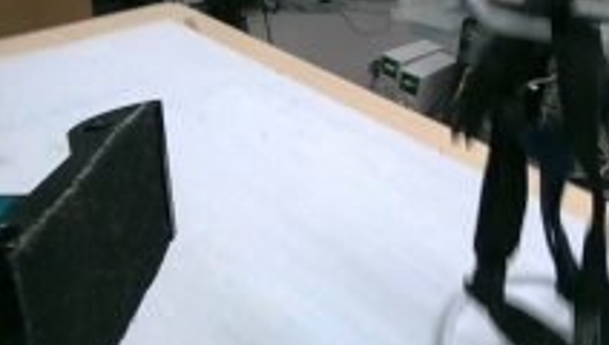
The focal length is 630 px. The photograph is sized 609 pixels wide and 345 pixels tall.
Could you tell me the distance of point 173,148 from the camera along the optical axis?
50.5 centimetres

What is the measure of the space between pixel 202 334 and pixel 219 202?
0.117 metres

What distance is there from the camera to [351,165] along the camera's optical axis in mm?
494

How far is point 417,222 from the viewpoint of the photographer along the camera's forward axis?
1.439ft

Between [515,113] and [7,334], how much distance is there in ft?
0.601

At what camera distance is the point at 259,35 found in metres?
2.285

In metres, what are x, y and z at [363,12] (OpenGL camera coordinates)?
(0.248, 0.668, -2.552)

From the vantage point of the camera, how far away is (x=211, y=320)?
14.27 inches

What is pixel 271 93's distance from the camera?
1.935ft

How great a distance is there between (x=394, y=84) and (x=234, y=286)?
1.505m

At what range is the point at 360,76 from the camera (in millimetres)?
2056

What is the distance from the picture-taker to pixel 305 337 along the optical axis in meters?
0.354

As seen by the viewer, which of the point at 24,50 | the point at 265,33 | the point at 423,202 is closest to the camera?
the point at 423,202

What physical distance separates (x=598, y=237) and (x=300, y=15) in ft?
7.842

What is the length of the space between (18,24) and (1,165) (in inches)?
66.86

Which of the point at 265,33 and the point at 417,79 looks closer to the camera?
the point at 417,79

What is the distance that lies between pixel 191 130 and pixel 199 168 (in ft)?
0.185

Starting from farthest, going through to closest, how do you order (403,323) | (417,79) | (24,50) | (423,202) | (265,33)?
(265,33), (417,79), (24,50), (423,202), (403,323)

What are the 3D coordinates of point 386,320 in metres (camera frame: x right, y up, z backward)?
(0.048, -0.084, -0.365)

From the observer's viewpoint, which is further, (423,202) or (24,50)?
(24,50)

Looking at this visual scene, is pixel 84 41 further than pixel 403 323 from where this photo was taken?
Yes

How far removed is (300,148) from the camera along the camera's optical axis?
1.680 feet

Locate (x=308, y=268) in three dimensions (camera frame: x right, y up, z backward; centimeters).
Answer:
(0.4, -5.9, -39.9)
